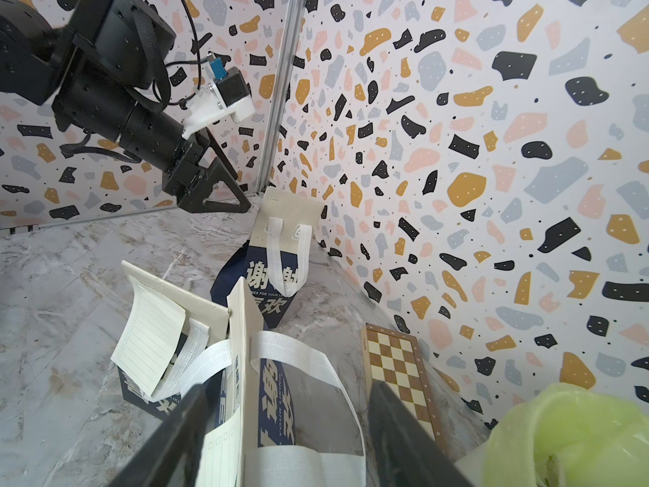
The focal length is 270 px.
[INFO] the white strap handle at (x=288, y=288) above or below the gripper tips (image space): above
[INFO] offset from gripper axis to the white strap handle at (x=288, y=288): left by 5 millimetres, down by 195 millimetres
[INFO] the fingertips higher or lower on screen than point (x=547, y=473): higher
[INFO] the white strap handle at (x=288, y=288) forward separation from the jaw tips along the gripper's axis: 334 millimetres
